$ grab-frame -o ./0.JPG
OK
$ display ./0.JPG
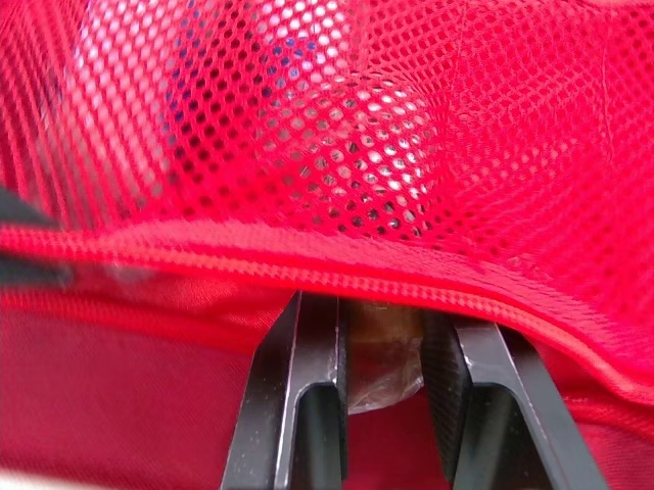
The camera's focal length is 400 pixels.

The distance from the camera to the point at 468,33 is 11.7 cm.
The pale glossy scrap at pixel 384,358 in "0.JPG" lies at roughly 7.8 cm from the camera.
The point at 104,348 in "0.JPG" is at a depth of 9.4 cm.
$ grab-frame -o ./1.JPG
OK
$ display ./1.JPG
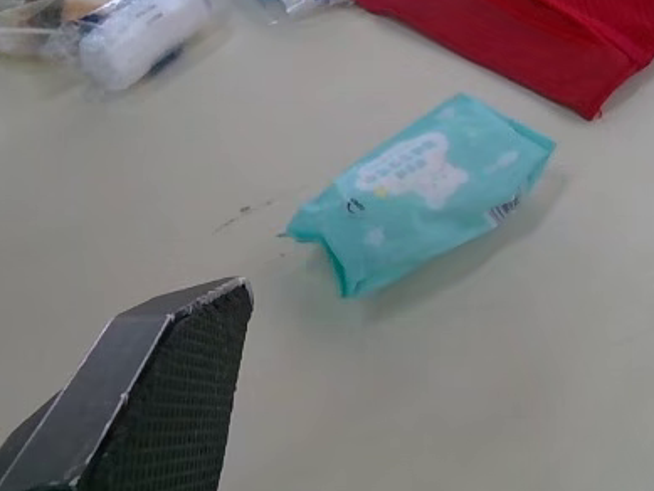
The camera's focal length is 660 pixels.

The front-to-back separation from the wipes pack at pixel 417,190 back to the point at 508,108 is 7.3 cm.
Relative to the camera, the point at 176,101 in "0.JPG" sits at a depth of 9.7 cm.
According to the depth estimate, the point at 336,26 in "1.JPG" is 34.0 cm from the camera.
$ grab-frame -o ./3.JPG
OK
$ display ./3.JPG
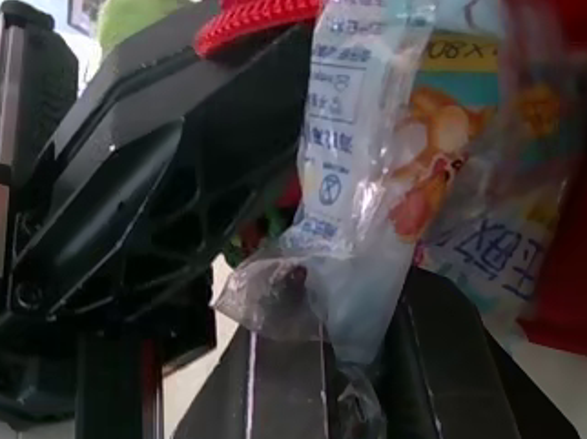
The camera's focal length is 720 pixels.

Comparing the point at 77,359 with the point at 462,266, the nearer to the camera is the point at 462,266.
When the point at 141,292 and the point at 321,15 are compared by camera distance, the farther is the point at 141,292.
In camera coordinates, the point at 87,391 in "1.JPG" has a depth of 6.8 cm.
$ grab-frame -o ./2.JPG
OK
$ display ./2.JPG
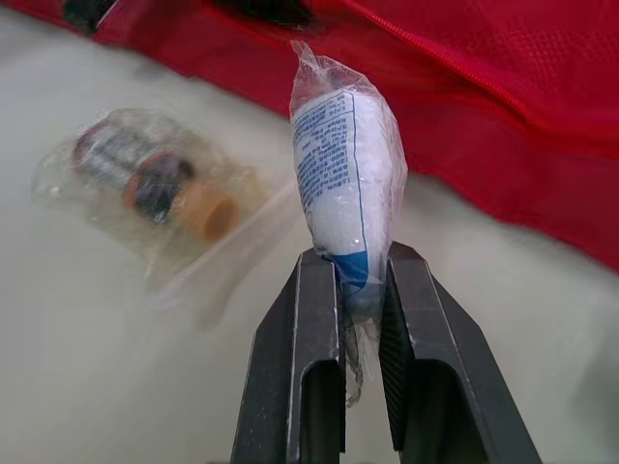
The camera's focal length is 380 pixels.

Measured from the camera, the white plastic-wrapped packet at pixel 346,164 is 8.1 cm away.
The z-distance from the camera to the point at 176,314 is 13.1 cm.
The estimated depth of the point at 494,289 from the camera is 12.7 cm.
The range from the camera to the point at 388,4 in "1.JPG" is 34.4 cm.
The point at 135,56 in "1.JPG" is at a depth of 29.8 cm.
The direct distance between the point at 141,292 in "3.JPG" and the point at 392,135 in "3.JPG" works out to 6.2 cm.
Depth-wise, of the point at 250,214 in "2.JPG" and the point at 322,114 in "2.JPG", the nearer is the point at 322,114 in "2.JPG".
